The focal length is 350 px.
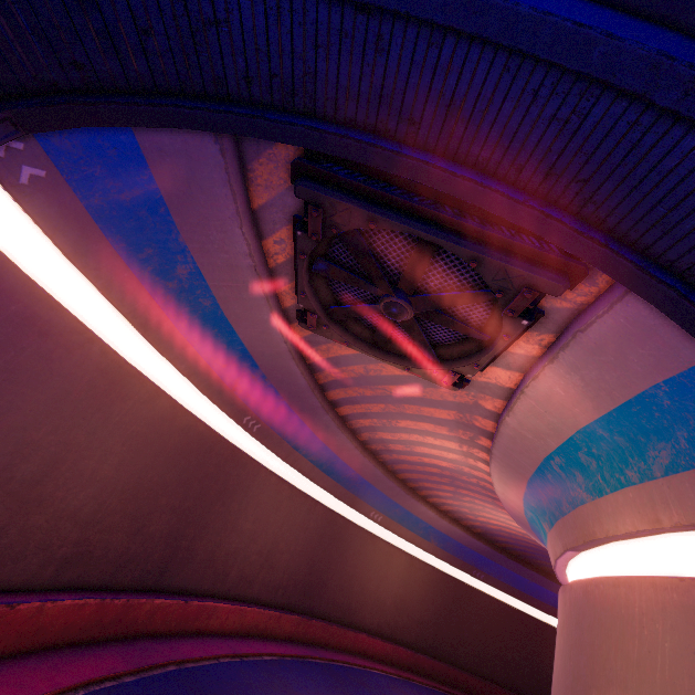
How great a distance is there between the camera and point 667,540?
767 cm

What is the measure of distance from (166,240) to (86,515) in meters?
8.86

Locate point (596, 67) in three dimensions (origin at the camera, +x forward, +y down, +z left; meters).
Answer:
(4.09, -3.25, -2.89)

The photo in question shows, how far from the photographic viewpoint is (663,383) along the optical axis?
21.5 ft

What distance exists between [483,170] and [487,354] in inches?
174

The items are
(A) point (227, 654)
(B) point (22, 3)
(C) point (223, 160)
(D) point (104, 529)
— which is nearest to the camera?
(B) point (22, 3)

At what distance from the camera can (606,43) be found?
3909mm

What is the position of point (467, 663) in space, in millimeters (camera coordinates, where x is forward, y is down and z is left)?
(31543, 28072, -10717)

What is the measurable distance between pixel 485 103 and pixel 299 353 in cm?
1092

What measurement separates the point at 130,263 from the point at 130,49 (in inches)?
191

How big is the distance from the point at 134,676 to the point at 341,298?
13505 millimetres

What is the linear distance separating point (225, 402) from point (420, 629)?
28673 mm

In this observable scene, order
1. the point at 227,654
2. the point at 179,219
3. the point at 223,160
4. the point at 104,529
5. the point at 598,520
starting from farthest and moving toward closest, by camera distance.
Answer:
the point at 227,654, the point at 104,529, the point at 598,520, the point at 179,219, the point at 223,160

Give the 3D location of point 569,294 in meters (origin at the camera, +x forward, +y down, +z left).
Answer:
(7.35, -1.11, -4.63)

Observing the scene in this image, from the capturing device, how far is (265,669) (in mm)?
16332

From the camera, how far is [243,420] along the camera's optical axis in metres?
16.7

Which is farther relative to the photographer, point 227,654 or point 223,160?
point 227,654

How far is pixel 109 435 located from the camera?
10958 mm

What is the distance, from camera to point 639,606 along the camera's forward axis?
7637mm

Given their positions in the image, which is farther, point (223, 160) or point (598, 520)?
point (598, 520)

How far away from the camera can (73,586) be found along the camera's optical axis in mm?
11204

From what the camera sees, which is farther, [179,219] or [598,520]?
[598,520]

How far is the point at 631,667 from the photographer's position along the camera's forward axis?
7.39 m
